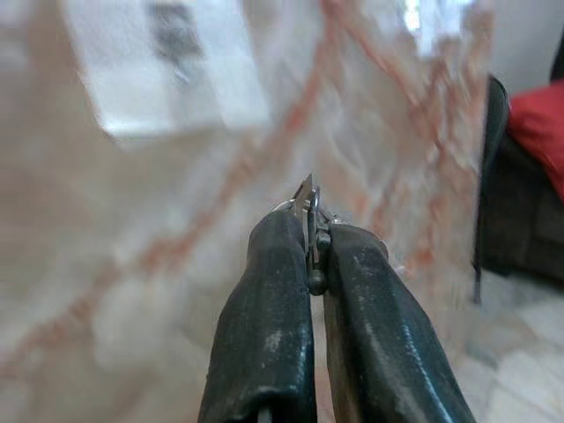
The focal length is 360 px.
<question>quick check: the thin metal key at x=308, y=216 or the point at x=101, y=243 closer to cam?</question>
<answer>The thin metal key at x=308, y=216 is in front.</answer>
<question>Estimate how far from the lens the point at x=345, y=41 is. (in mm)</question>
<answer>Approximately 266 millimetres.</answer>
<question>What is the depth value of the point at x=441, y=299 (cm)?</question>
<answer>Close to 55.1 centimetres.</answer>
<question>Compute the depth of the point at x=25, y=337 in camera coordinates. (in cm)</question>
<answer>Around 15.8 centimetres.</answer>
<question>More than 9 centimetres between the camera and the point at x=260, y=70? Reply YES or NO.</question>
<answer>YES</answer>
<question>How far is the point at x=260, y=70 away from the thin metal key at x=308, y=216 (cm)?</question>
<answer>Somewhere around 14.8 centimetres.</answer>
